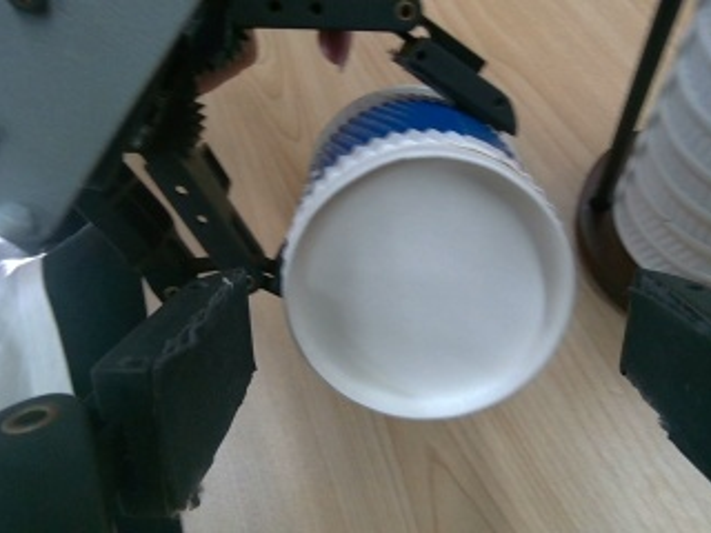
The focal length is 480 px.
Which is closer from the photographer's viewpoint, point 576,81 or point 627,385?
point 627,385

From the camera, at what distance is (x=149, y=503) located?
6.4cm

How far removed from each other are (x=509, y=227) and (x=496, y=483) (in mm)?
117

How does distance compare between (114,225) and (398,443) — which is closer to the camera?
(114,225)

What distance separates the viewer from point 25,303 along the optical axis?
34.9 cm

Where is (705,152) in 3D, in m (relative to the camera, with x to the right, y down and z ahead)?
(0.101, -0.033, 0.131)

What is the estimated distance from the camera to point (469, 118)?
0.13 m

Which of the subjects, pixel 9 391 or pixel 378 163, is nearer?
pixel 378 163

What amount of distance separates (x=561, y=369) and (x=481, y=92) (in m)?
0.12

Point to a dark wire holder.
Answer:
(603,256)

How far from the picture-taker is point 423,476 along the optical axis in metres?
0.18

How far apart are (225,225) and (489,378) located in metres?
0.09

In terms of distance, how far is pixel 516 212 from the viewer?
0.331ft

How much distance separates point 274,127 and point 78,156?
8.79 inches

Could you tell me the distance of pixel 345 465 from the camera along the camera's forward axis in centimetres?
19.2

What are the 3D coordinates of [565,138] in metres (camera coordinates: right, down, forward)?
(0.107, -0.065, 0.237)

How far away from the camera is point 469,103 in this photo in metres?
0.13

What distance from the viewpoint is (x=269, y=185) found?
269 millimetres
